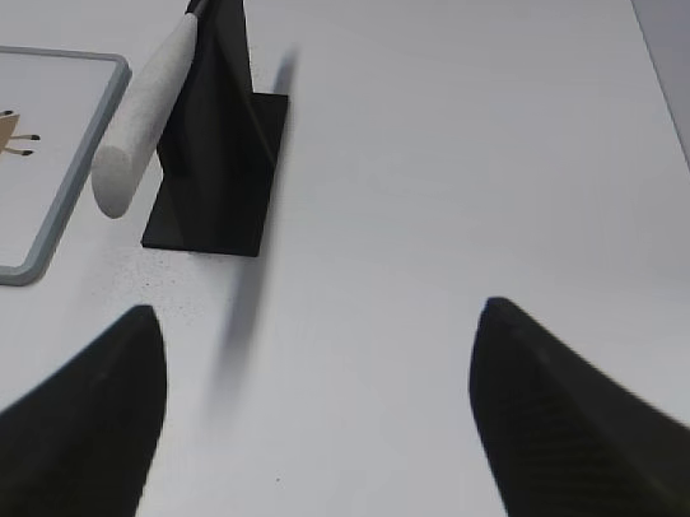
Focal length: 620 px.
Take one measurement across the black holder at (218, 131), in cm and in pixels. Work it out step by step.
True span ≈ 17.1 cm
Edge pixels: (197, 251), (245, 18)
Span in the image = √((245 − 197)² + (251 − 18)²) = 238 px
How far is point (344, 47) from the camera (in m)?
0.555
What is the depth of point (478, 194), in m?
0.458
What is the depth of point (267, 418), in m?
0.355
